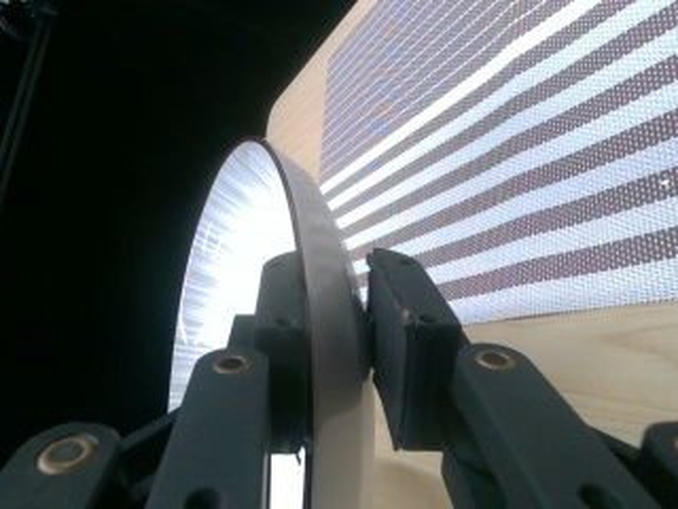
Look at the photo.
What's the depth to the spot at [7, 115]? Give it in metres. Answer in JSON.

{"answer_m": 1.080}

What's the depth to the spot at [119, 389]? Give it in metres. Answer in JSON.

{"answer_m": 1.135}

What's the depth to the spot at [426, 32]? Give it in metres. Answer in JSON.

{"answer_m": 0.341}

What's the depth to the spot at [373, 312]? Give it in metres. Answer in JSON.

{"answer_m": 0.095}

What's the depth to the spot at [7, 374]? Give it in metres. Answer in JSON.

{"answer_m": 0.991}

